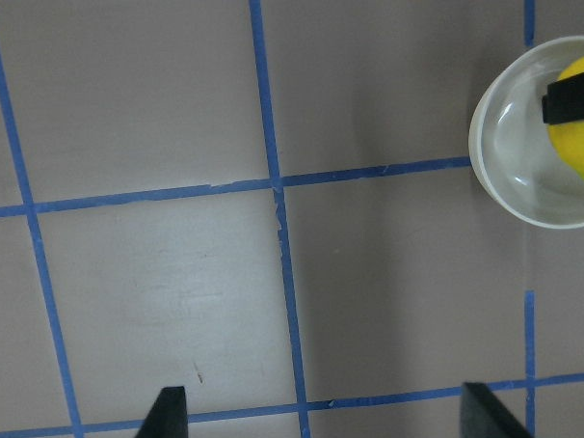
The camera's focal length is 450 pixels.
Q: Operator check: the lemon left or right of TCP?
A: right
Q: Along the direction of approach, how far does the lemon lie ahead of the tips (centimetres)? Roughly is fine.
A: 20 centimetres
